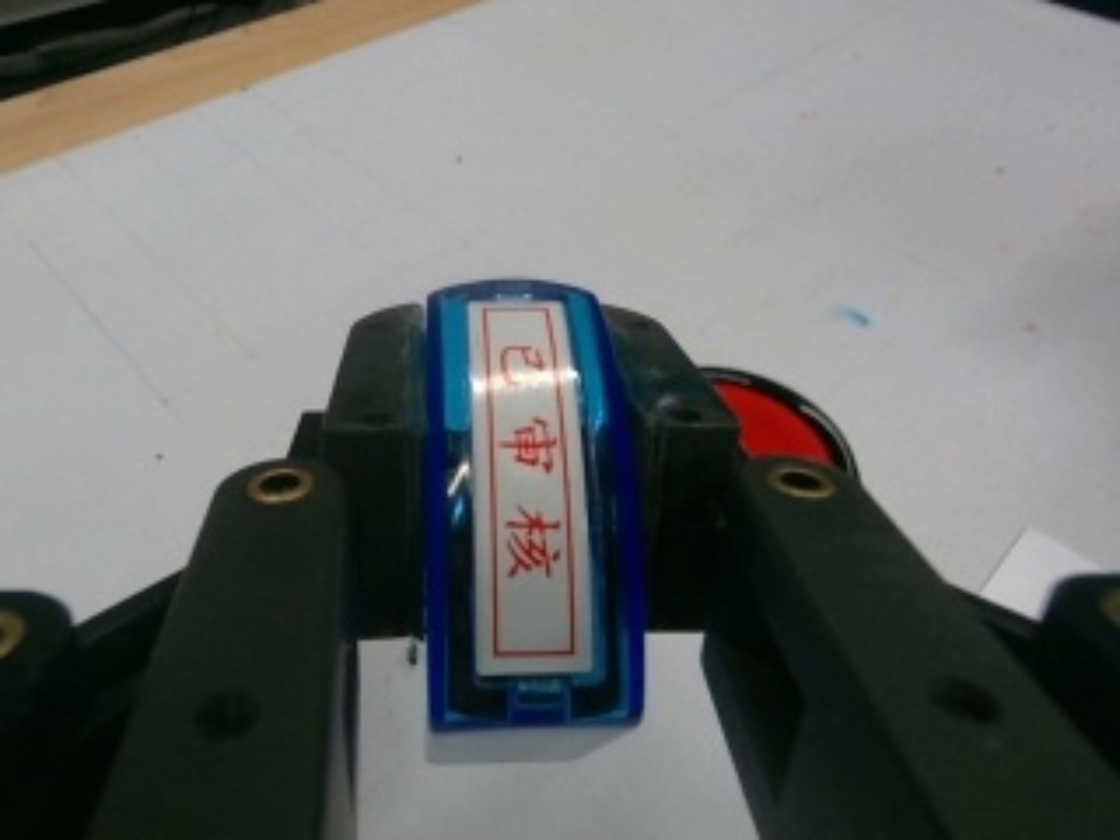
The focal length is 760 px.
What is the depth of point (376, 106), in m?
0.34
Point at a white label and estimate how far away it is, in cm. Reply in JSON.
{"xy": [530, 530], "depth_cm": 8.7}
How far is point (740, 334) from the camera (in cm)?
25.2
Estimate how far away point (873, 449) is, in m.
0.22
